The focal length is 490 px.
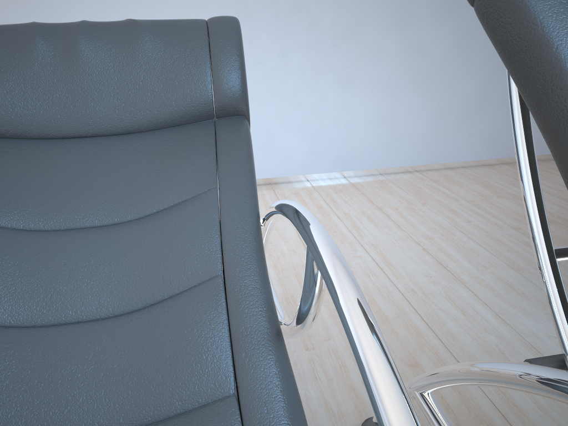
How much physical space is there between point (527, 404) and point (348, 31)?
2.32m

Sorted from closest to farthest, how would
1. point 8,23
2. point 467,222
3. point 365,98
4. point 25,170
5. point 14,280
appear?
point 14,280, point 25,170, point 467,222, point 8,23, point 365,98

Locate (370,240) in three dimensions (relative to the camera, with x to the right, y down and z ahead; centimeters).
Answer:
(40, 13, 226)

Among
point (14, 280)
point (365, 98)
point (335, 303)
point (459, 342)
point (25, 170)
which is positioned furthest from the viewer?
point (365, 98)

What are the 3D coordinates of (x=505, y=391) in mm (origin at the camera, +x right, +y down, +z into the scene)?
(583, 471, 1295)

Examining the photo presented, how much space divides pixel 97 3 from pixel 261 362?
2.54 m

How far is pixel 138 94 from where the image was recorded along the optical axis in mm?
1110

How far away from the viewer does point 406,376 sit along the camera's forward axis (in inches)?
53.8

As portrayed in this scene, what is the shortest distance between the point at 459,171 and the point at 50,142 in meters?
2.78

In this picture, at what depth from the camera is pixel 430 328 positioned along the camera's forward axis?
1.58 metres

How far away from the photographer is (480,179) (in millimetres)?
3097

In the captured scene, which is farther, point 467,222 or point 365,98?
point 365,98

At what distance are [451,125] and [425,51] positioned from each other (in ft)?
1.71

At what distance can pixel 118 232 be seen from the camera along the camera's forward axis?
0.93 meters

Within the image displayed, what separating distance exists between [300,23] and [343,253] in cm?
149

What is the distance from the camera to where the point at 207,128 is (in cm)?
112

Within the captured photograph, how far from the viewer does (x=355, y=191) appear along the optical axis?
296 centimetres

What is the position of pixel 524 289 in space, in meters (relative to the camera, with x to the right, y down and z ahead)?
(0.87, 0.28, 1.79)

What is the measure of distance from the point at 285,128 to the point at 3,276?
2.36 metres

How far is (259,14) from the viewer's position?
2.82 meters

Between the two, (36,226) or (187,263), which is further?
(36,226)

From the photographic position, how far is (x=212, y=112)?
1130 mm

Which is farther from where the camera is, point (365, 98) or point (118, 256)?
point (365, 98)
